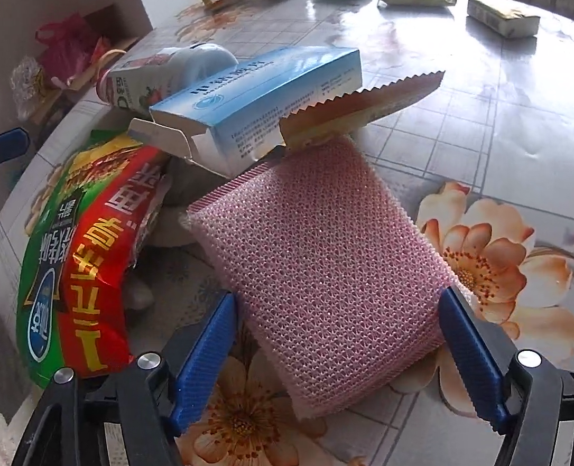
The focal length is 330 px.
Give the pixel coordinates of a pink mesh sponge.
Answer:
(327, 257)

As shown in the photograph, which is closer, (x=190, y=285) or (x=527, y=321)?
(x=527, y=321)

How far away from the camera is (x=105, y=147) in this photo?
0.704ft

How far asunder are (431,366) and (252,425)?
0.082 meters

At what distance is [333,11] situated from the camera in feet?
1.044

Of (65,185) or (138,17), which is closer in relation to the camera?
(65,185)

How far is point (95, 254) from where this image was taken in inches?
5.47

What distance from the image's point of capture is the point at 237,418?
0.129 meters

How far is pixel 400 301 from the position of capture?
0.356 feet

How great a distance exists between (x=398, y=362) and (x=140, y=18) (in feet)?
3.833

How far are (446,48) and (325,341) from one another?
0.890 feet

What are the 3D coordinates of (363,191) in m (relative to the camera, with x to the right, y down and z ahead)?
(0.032, -0.017, 0.131)

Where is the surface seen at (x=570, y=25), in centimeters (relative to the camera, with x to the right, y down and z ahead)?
(35.2, -27.0, 23.0)

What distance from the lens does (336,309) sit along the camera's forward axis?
4.40 inches

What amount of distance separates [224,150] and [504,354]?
0.443 feet

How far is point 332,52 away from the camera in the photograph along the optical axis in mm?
185

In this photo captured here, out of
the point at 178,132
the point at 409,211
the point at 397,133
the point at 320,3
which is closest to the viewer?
the point at 178,132

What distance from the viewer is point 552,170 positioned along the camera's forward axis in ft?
0.476

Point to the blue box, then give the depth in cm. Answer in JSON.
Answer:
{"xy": [269, 93], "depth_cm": 15.1}
